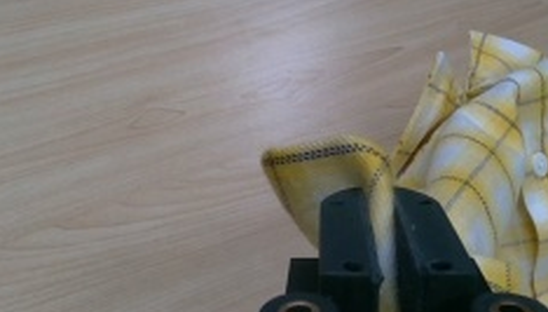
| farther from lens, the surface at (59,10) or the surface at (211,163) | the surface at (59,10) |
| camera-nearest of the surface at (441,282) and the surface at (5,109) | the surface at (441,282) |
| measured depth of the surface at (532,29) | 41.6 cm |
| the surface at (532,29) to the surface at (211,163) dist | 30.6 cm |
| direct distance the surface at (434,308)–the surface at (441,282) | 0.4 cm |
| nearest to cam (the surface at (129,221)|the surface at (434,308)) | the surface at (434,308) |
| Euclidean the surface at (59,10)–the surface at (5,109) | 10.8 cm |
